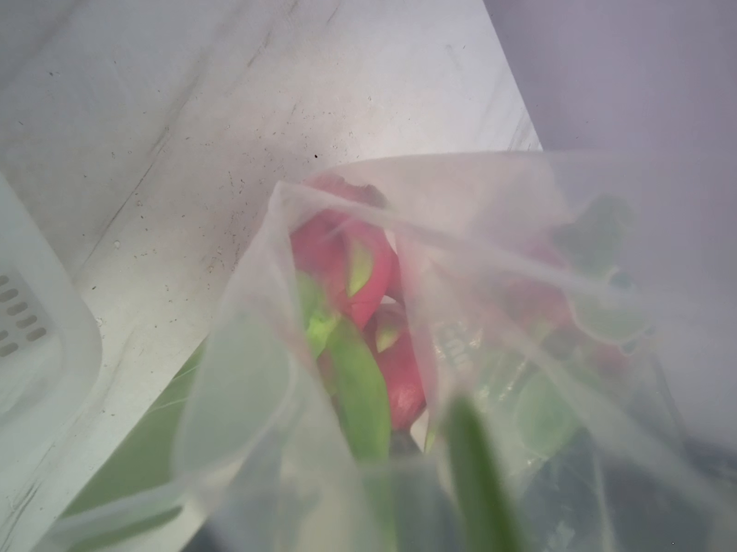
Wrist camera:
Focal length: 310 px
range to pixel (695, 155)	44 cm.
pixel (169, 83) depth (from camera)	24 cm.
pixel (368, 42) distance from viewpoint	34 cm.
